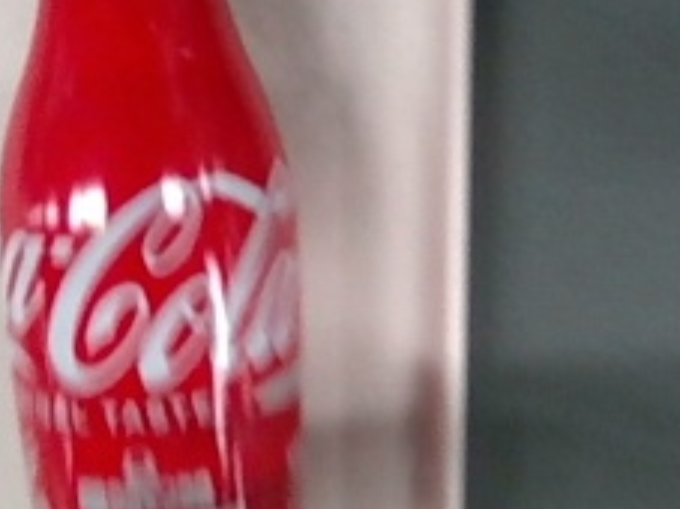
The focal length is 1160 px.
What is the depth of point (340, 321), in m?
0.24
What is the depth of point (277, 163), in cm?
20.6
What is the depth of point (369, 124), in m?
0.24
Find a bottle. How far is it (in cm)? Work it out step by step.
Pixel: (148, 208)
Endpoints: (4, 283), (297, 263)
Apparent span = √((297 − 4)² + (283 − 263)²) = 294 px
Actual span ≈ 5.0 cm
Distance from the camera = focal length × actual span / apparent span = 1160 × 5.0 / 294 = 19.7 cm
